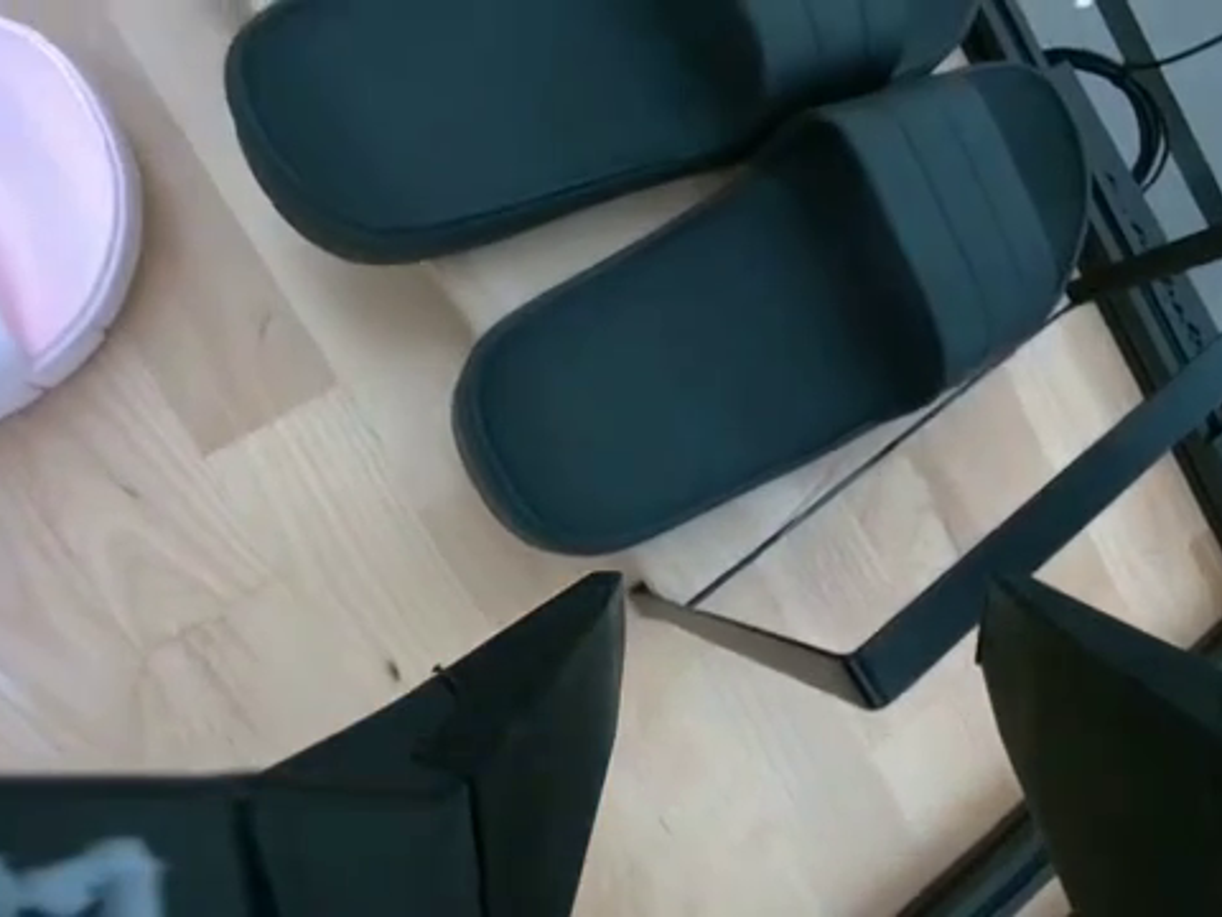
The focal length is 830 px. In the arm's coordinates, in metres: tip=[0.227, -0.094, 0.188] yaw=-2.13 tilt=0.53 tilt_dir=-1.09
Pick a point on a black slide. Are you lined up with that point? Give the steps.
Black slide: pixel (859, 278)
Spot straight below the gripper: (587, 563)
Offset right in the picture ~ 0.069 m
Offset up in the picture ~ 0.087 m
Picture right, in the arm's axes = (cos(yaw), sin(yaw)) = (cos(-2.13), sin(-2.13)) = (-0.531, -0.848)
Picture up, in the arm's axes = (-sin(yaw), cos(yaw)) = (0.848, -0.531)
Move = offset right * picture right + offset up * picture up = 0.069 * (-0.531, -0.848) + 0.087 * (0.848, -0.531) = (0.037, -0.105) m
Target = tip + move = (0.227, -0.094) + (0.037, -0.105) = (0.264, -0.199) m
Distance to move = sqrt(0.037**2 + (-0.105)**2) = 0.111 m
Lined up (within 0.02 m)? 0.111 >= 0.02, so no
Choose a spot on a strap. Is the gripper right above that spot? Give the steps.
Strap: pixel (922, 131)
Spot straight below the gripper: (587, 563)
Offset right in the picture ~ 0.082 m
Offset up in the picture ~ 0.128 m
Picture right, in the arm's axes = (cos(yaw), sin(yaw)) = (cos(-2.13), sin(-2.13)) = (-0.531, -0.848)
Picture up, in the arm's axes = (-sin(yaw), cos(yaw)) = (0.848, -0.531)
Move = offset right * picture right + offset up * picture up = 0.082 * (-0.531, -0.848) + 0.128 * (0.848, -0.531) = (0.065, -0.138) m
Target = tip + move = (0.227, -0.094) + (0.065, -0.138) = (0.292, -0.232) m
Distance to move = sqrt(0.065**2 + (-0.138)**2) = 0.153 m
Lined up (within 0.02 m)? 0.153 >= 0.02, so no
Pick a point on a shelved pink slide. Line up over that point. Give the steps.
Shelved pink slide: pixel (16, 156)
Spot straight below the gripper: (587, 563)
Offset right in the picture ~ -0.172 m
Offset up in the picture ~ 0.118 m
Picture right, in the arm's axes = (cos(yaw), sin(yaw)) = (cos(-2.13), sin(-2.13)) = (-0.531, -0.848)
Picture up, in the arm's axes = (-sin(yaw), cos(yaw)) = (0.848, -0.531)
Move = offset right * picture right + offset up * picture up = -0.172 * (-0.531, -0.848) + 0.118 * (0.848, -0.531) = (0.191, 0.083) m
Target = tip + move = (0.227, -0.094) + (0.191, 0.083) = (0.418, -0.011) m
Distance to move = sqrt(0.191**2 + 0.083**2) = 0.208 m
Already lined up (within 0.02 m)? 0.208 >= 0.02, so no
